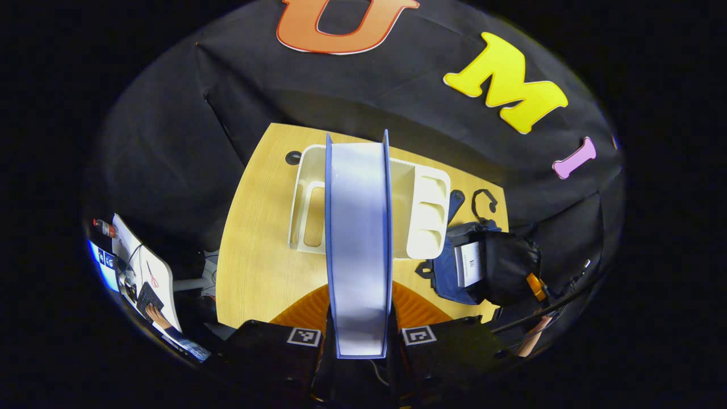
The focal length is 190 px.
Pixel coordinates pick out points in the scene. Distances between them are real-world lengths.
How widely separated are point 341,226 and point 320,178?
1.280 feet

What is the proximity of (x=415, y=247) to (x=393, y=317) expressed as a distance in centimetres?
31.3

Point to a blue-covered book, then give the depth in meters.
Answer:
[358,244], 0.102 meters

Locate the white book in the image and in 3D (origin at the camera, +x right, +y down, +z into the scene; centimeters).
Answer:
[468, 264], at (35.5, 22.1, 49.8)

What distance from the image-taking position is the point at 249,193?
1.426 feet

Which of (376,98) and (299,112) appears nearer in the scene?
(376,98)

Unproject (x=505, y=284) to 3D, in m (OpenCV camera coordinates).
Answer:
(0.462, 0.284, 0.390)

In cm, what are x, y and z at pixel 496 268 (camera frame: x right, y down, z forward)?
(43.6, 22.8, 43.7)

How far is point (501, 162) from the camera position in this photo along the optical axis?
0.52 meters

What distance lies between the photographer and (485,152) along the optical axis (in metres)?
0.51

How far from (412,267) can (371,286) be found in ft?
1.50

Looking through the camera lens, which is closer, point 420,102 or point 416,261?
point 420,102

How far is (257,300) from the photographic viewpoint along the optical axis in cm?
35.4

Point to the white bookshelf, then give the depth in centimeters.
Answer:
[423, 218], 38.9 centimeters

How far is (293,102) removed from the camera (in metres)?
0.42

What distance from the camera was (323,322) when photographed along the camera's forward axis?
0.08 meters

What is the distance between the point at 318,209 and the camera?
47.2 centimetres

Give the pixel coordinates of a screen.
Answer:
(105, 267)

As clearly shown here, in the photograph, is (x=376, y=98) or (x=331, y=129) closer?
(x=376, y=98)

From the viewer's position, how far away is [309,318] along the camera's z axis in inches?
3.17

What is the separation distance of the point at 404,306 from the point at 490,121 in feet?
1.85
